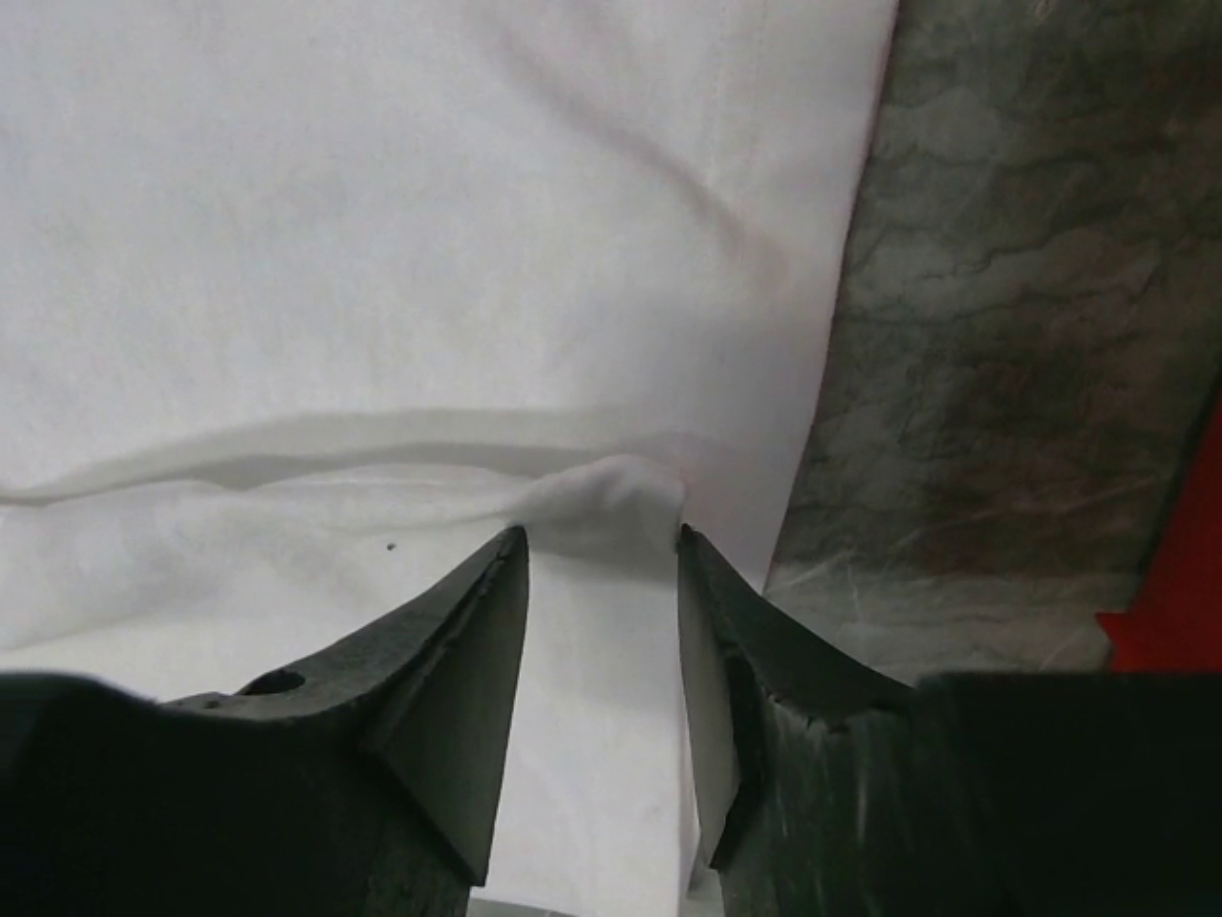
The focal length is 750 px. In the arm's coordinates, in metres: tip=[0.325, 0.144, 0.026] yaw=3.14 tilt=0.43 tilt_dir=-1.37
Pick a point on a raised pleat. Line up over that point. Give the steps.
Raised pleat: at (608, 488)
Going straight down, the gripper lands at: (604, 527)
Gap right in the image ≈ 0.001 m
Gap up in the image ≈ 0.010 m
Image right, in the arm's axes = (cos(yaw), sin(yaw)) = (cos(3.14), sin(3.14)) = (-1.000, 0.002)
Image up, in the arm's axes = (-sin(yaw), cos(yaw)) = (-0.002, -1.000)
Move = gap right * image right + gap up * image up = 0.001 * (-1.000, 0.002) + 0.010 * (-0.002, -1.000) = (-0.001, -0.010) m
Goal = tip + move = (0.325, 0.144) + (-0.001, -0.010) = (0.324, 0.134) m
Length of the move = sqrt((-0.001)^2 + (-0.010)^2) = 0.010 m
Lined up before moving (within 0.02 m)? 0.010 < 0.02, so yes
